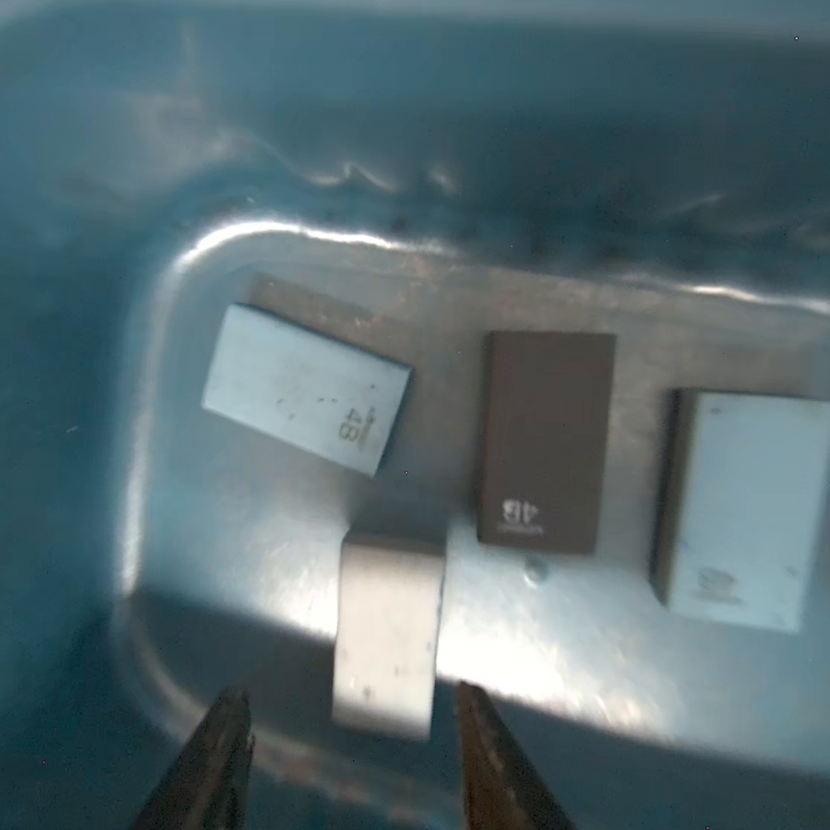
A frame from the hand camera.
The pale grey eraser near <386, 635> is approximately 2.4 centimetres in width.
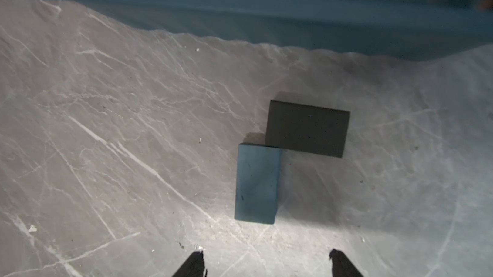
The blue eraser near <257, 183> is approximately 2.5 centimetres in width.
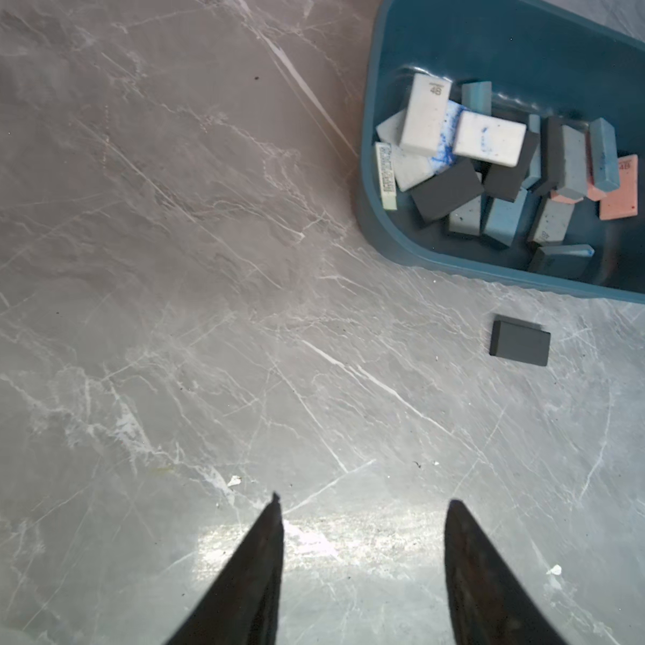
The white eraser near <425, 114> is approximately 2.5 centimetres in width.
